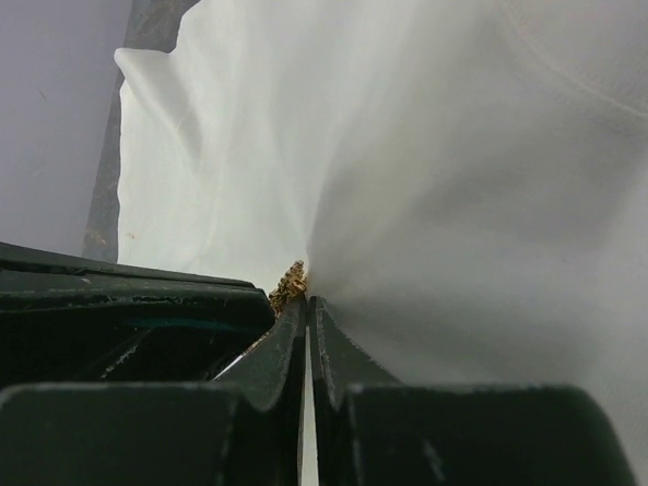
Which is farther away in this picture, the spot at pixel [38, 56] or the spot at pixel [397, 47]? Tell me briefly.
The spot at pixel [38, 56], I'd say.
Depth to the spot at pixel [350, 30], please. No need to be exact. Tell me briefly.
The camera is 0.16 m from the spot at pixel [350, 30].
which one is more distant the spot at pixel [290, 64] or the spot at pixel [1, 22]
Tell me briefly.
The spot at pixel [1, 22] sits farther back.
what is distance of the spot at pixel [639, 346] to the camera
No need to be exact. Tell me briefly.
Approximately 0.09 m.
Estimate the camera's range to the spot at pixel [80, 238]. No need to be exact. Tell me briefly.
0.43 m, roughly.
